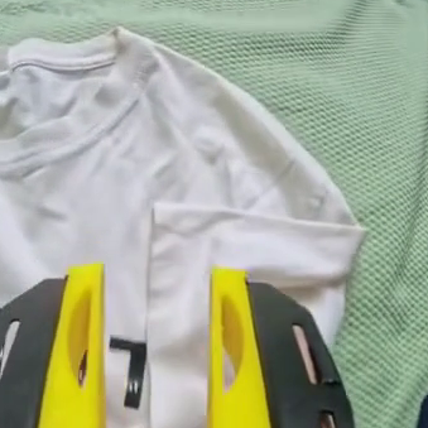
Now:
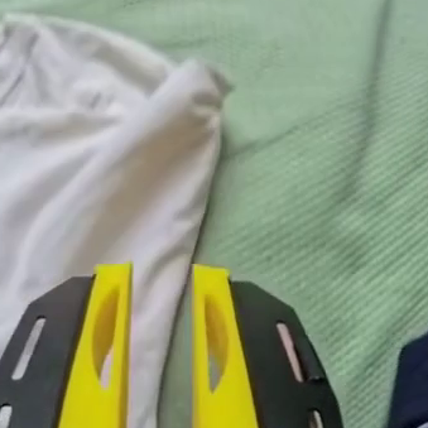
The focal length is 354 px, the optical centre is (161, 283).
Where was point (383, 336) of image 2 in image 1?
[414, 387]
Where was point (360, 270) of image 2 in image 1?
[402, 333]
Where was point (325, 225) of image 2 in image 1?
[386, 297]
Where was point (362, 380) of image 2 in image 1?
[399, 422]
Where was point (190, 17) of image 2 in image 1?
[288, 81]
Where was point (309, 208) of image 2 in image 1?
[378, 283]
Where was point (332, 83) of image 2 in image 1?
[395, 171]
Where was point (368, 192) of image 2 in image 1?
[411, 268]
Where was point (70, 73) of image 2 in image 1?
[191, 116]
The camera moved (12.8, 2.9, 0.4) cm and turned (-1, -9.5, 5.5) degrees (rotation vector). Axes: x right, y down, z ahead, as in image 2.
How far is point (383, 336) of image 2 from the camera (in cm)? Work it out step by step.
Match in image 1: (414, 387)
Lens distortion: too large to triangulate
Depth: about 23.9 cm
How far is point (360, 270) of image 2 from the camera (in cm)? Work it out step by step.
Match in image 1: (402, 333)
Lens distortion: too large to triangulate
Depth: about 24.7 cm
